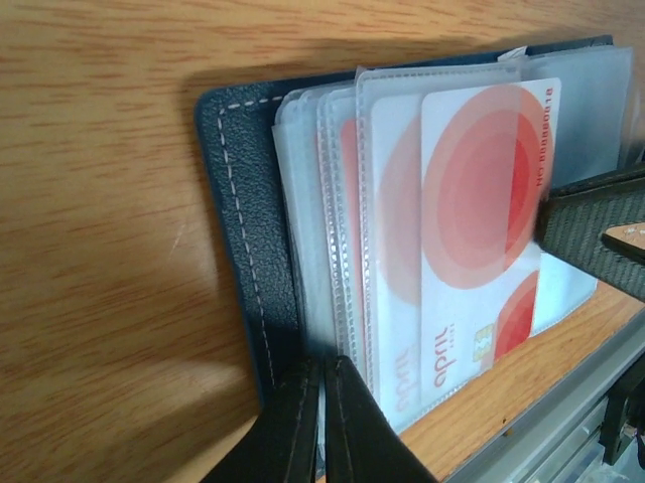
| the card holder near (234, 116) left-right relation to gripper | left |
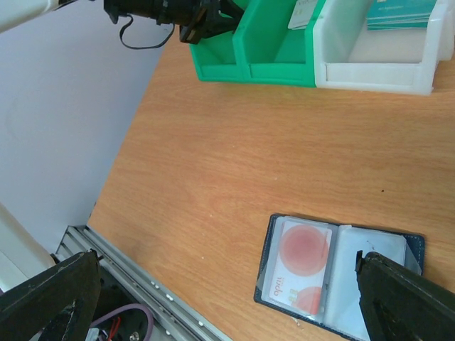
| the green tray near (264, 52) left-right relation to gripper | right |
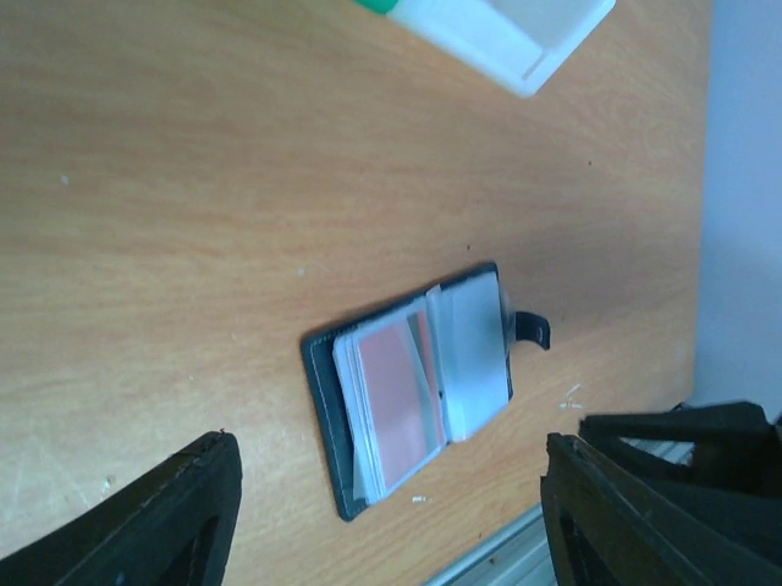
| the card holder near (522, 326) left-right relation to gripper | right |
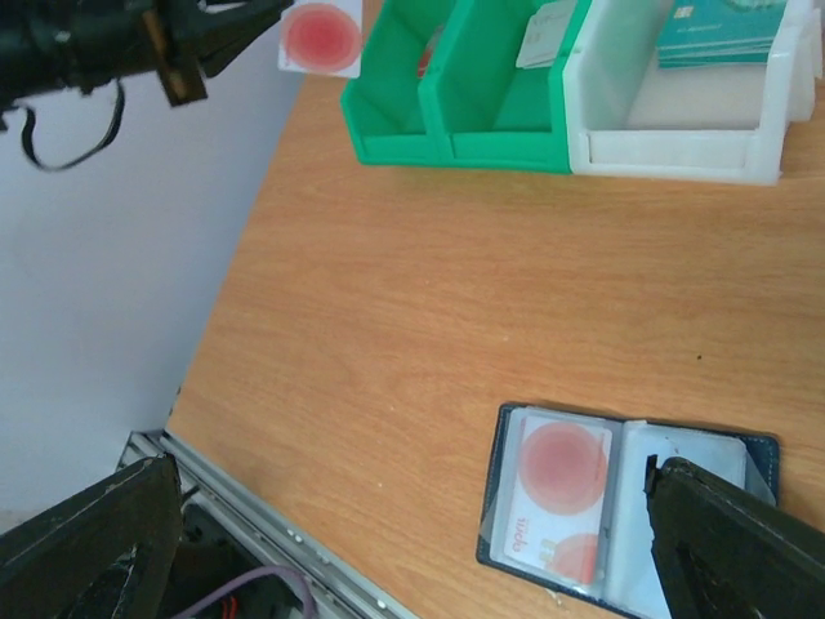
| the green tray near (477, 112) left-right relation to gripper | right |
